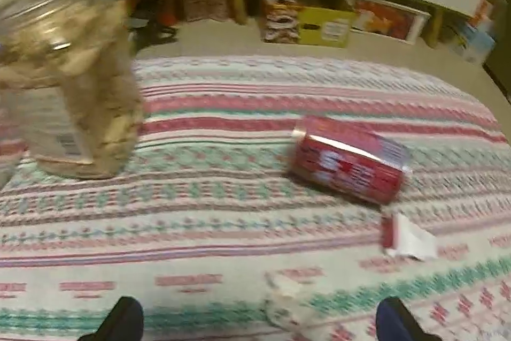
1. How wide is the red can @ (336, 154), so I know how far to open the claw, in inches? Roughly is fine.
2in, roughly.
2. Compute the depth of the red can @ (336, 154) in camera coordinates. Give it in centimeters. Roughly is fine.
It's about 22cm away.
